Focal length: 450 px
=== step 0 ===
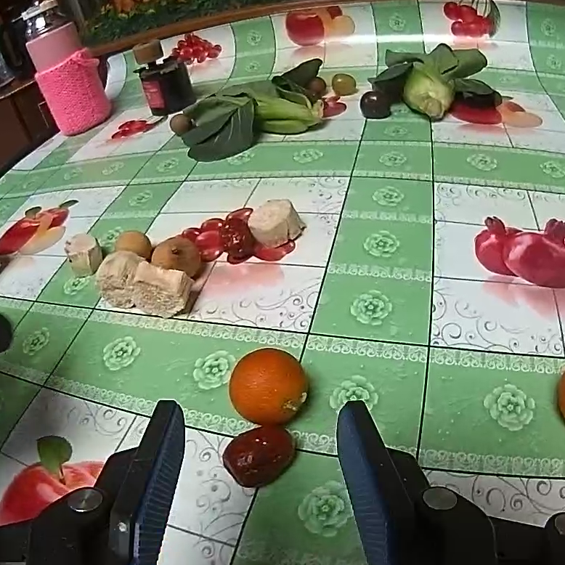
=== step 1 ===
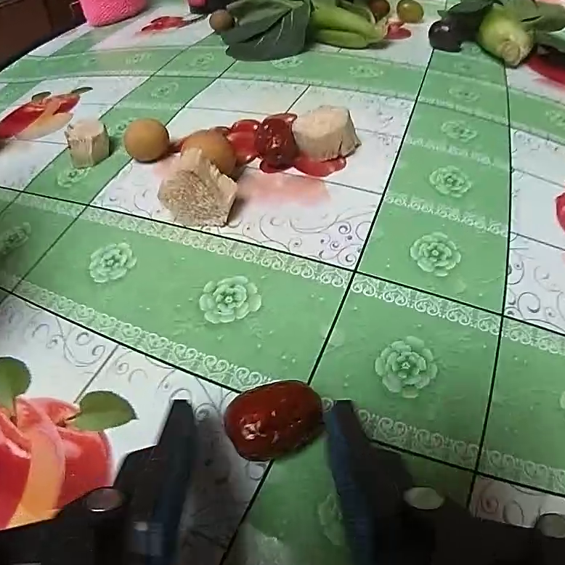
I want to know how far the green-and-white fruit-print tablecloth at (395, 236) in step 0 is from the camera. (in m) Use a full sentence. The image puts the green-and-white fruit-print tablecloth at (395, 236) in step 0 at a depth of 0.252 meters.
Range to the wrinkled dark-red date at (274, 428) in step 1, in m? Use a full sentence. The wrinkled dark-red date at (274, 428) in step 1 lies at roughly 0.117 meters from the camera.
